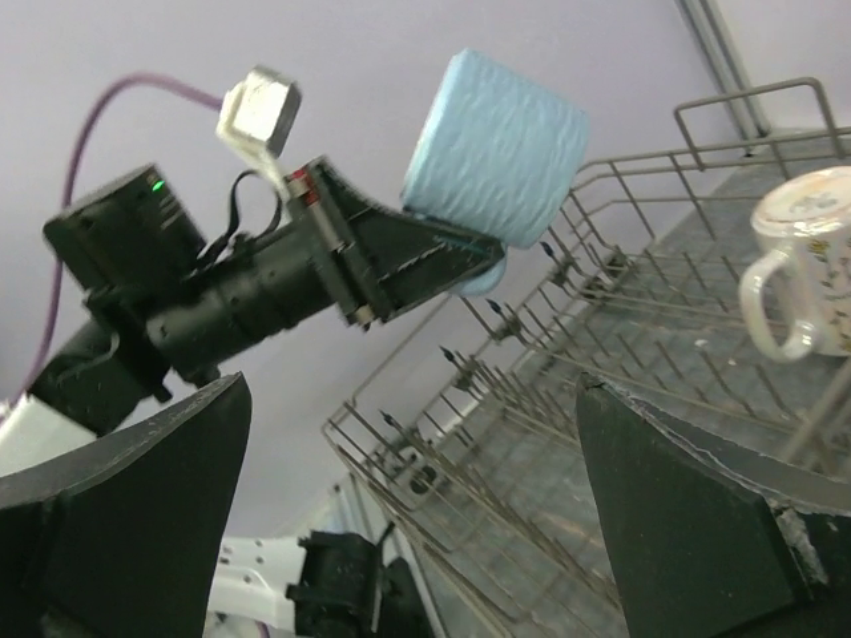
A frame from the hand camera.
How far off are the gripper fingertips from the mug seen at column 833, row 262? 38.3 cm.
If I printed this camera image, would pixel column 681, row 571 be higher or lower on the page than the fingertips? Lower.
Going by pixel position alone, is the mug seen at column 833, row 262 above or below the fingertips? Above.
